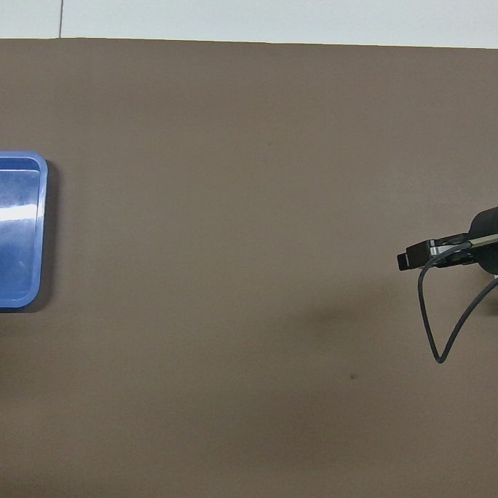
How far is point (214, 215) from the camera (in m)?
0.888
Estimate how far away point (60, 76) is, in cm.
92.4
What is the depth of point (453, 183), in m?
0.899
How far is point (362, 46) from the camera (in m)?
0.934
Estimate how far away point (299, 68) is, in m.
0.930
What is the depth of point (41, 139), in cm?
89.5
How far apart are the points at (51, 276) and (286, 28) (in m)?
0.620
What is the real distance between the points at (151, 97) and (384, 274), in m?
0.533
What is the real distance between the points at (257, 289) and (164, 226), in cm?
19.9
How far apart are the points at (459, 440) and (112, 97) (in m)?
0.859
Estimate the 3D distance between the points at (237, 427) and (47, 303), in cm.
38.5
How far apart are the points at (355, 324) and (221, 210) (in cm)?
30.9
